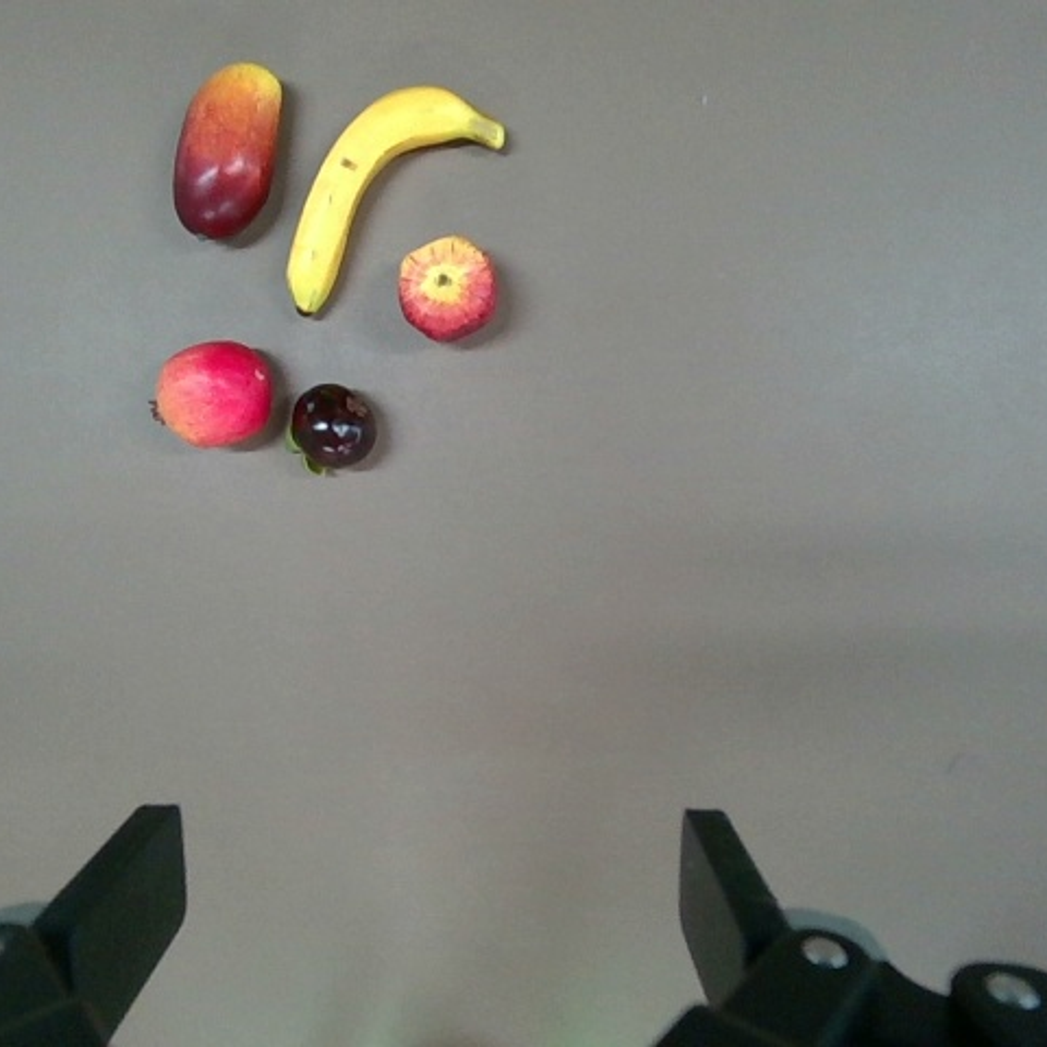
Q1. 4 cm wide hole, the apple seen at <446, 273> pass or not
(Y/N)
A1. N

